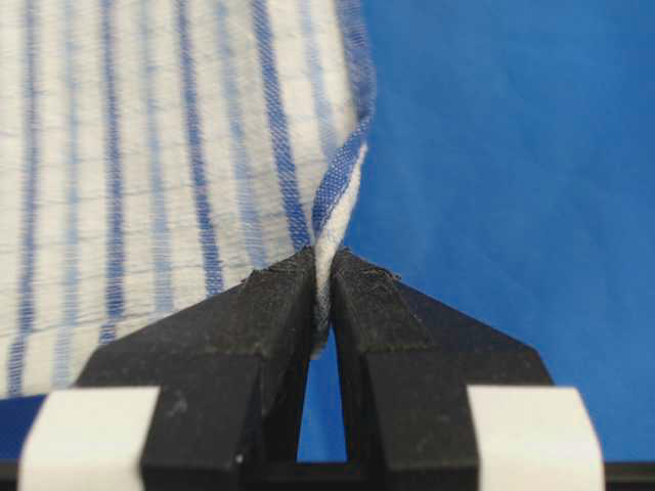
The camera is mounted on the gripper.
Seen from the camera, of the towel at (155, 153) and the spot at (468, 444) the further one is the towel at (155, 153).
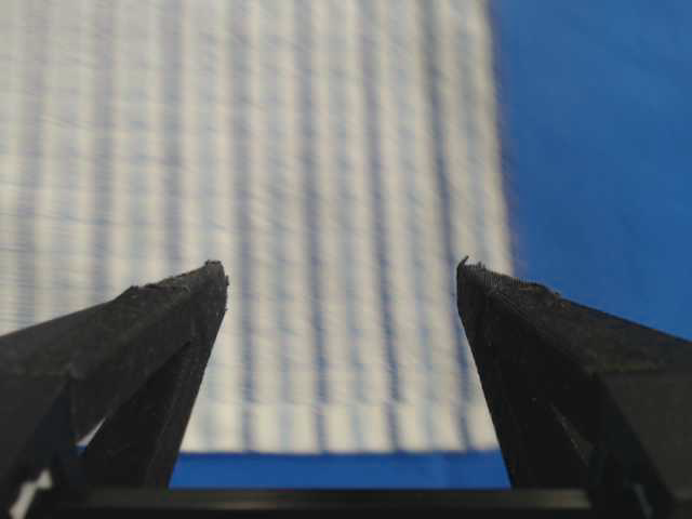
Seen from the camera, of the spot at (36, 371) and the towel at (280, 207) the further one is the towel at (280, 207).
